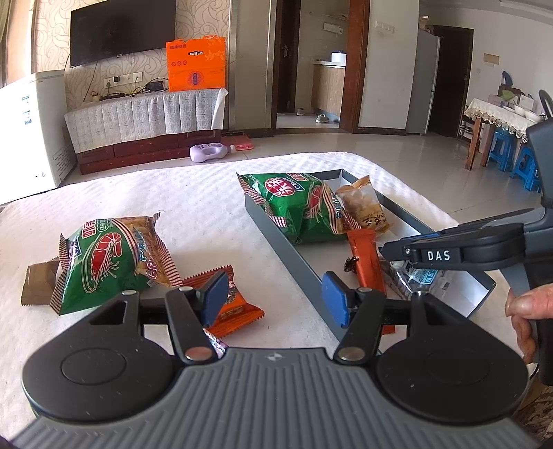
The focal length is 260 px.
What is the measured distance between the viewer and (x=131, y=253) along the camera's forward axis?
0.650 feet

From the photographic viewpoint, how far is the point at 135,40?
1.434m

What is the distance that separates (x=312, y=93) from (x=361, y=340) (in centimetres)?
378.7

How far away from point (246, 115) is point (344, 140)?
96.5cm

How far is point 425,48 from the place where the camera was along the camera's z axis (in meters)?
2.249

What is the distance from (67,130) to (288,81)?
9.131 feet

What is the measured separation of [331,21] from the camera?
2800 mm

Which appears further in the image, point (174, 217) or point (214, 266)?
point (174, 217)

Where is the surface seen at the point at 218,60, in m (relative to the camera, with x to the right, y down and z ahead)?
(-0.379, -1.038, 1.471)

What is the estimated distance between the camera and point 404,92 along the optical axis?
251.9 cm

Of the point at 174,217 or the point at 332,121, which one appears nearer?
the point at 174,217

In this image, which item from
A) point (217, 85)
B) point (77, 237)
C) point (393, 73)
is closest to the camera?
point (77, 237)

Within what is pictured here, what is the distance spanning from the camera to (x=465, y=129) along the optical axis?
10.125ft

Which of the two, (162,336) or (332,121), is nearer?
(162,336)

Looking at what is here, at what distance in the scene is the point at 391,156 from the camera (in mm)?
2097

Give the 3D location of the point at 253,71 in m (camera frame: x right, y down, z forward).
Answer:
(-0.191, -1.234, 1.947)

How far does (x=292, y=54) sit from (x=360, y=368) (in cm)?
369.0

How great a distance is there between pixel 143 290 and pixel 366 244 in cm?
23.8

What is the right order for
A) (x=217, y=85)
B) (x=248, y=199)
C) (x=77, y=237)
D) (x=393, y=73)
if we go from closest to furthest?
(x=77, y=237) < (x=248, y=199) < (x=217, y=85) < (x=393, y=73)

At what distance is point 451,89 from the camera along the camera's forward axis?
2976 mm

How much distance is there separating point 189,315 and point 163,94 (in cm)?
182.4

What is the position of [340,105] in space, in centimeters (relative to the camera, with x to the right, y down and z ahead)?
(79.1, -134.4, 286.3)

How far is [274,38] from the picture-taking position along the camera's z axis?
5.972 ft
